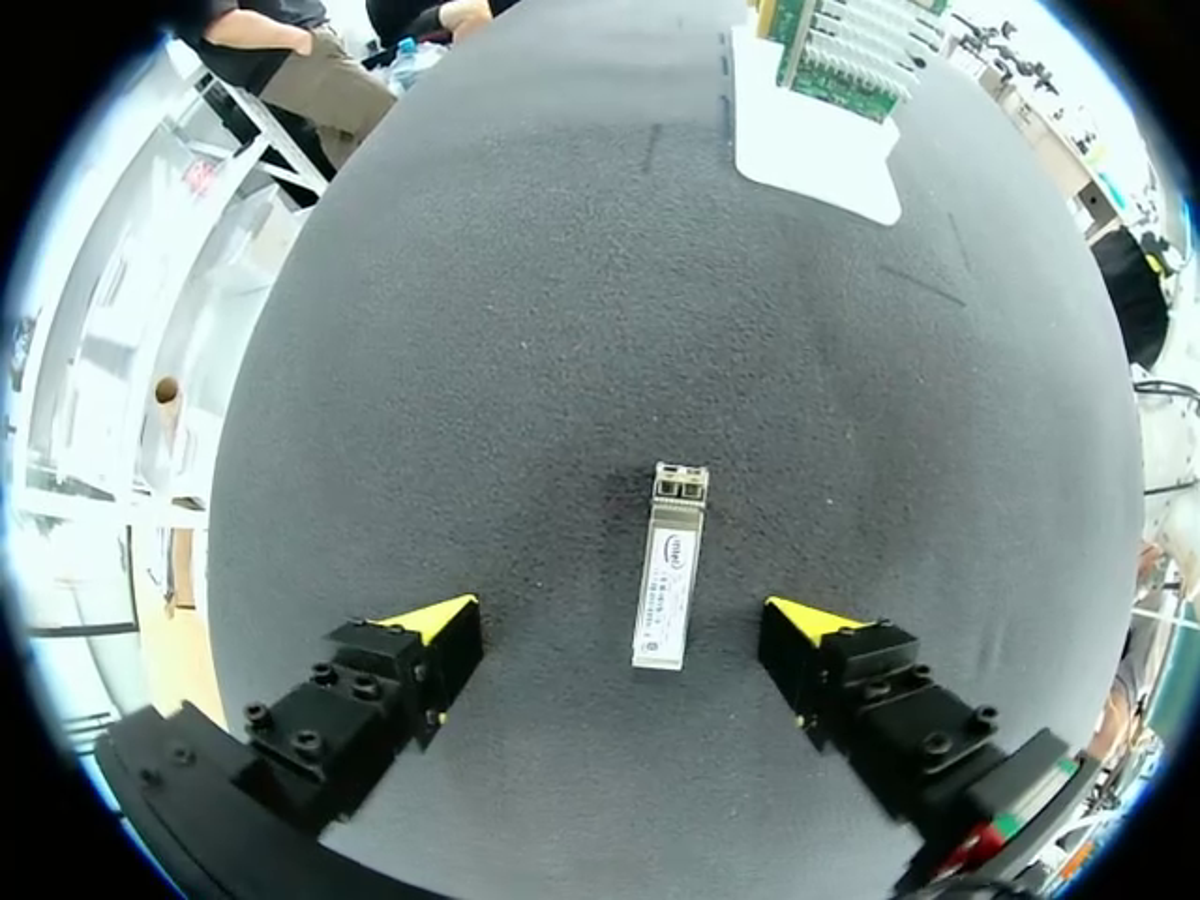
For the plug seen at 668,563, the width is 0.014 m.
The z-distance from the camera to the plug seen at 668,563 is 0.100 m.
